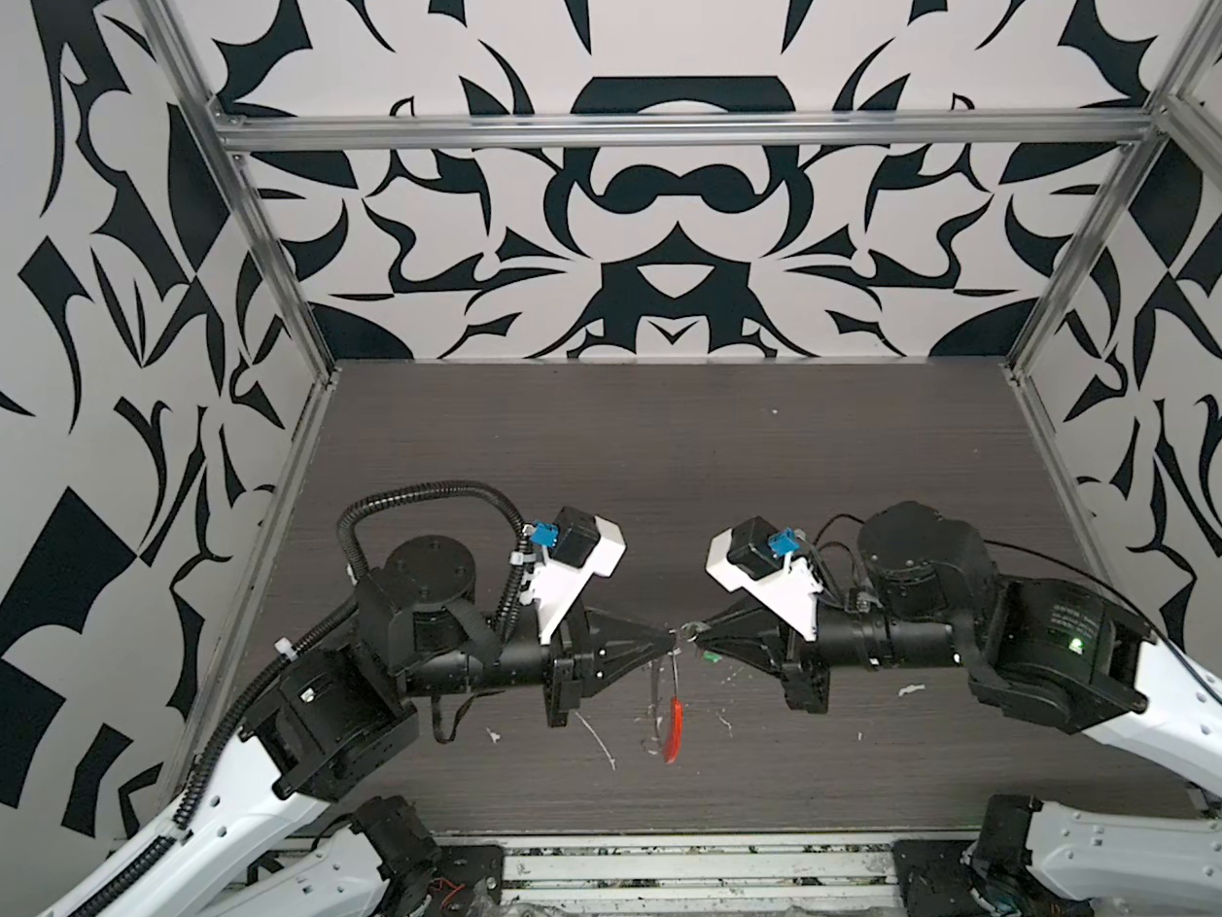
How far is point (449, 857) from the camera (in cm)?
76.2
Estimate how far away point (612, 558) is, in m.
0.510
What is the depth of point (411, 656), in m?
0.473
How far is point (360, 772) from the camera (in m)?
0.472
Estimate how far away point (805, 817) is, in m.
0.796
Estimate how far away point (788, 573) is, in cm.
49.1
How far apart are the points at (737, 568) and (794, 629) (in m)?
0.061
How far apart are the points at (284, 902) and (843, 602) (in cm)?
48.3
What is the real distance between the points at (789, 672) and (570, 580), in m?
0.162
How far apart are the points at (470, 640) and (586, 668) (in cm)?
9.1
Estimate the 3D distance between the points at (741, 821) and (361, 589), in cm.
54.6
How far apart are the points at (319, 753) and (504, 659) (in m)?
0.126
